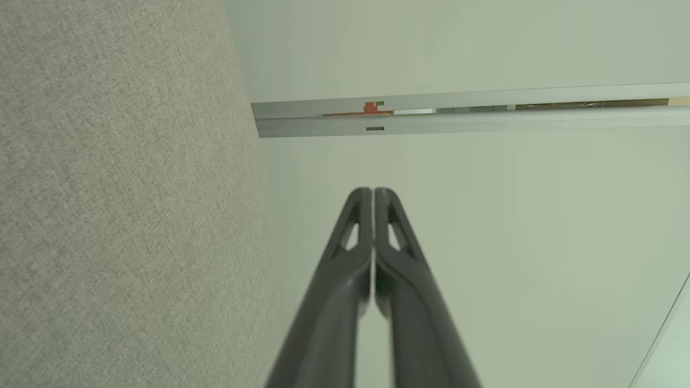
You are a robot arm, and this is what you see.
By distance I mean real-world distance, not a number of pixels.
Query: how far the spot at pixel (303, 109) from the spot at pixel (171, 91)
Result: ~0.503 m.
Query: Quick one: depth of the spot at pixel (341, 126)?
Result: ~0.759 m.
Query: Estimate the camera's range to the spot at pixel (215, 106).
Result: ~0.315 m.
